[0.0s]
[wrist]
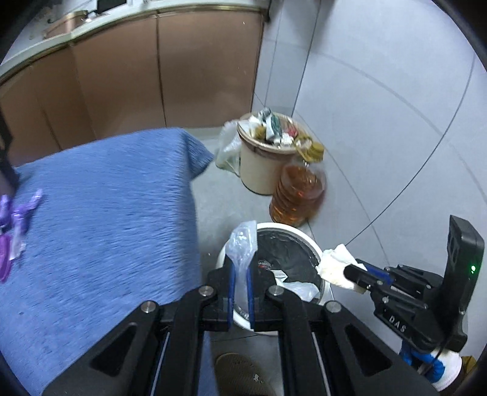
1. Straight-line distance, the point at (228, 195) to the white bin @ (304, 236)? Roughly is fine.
46 centimeters
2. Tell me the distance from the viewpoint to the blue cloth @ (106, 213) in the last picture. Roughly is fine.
17 centimeters
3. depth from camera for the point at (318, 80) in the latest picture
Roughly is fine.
53 centimeters
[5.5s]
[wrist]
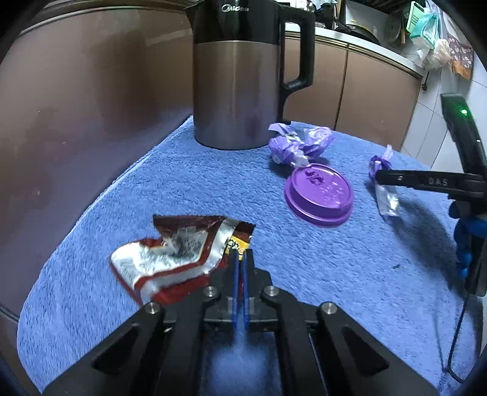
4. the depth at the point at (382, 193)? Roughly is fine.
19 centimeters
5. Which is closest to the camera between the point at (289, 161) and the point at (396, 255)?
The point at (396, 255)
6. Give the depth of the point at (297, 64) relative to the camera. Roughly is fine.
70 centimeters
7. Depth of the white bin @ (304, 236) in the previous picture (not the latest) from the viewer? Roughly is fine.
41 centimeters
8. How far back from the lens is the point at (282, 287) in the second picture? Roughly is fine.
13 centimeters
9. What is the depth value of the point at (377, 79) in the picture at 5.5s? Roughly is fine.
58 centimeters
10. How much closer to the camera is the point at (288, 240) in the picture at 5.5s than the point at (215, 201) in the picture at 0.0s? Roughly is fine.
62 centimeters
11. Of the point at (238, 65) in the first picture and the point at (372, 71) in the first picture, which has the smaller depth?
The point at (372, 71) in the first picture
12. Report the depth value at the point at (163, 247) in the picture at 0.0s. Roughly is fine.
16 centimeters
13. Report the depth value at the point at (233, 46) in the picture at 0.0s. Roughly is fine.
60 centimeters
